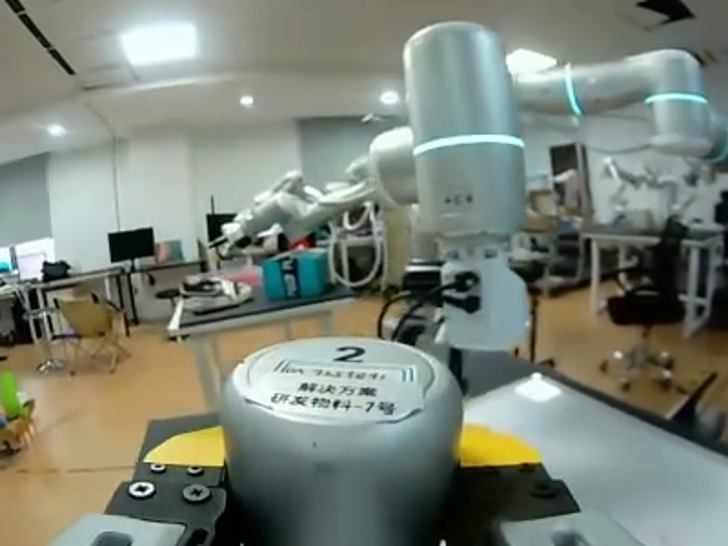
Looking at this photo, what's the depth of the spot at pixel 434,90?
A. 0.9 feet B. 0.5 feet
A
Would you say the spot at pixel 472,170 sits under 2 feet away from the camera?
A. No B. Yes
B
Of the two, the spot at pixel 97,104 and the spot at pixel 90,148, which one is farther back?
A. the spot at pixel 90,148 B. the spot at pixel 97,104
A
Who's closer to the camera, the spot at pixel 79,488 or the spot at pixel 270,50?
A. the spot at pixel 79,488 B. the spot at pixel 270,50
A
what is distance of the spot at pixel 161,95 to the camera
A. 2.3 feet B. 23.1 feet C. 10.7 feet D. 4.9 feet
C
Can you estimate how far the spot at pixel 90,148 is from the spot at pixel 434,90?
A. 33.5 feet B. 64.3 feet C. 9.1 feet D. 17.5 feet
D
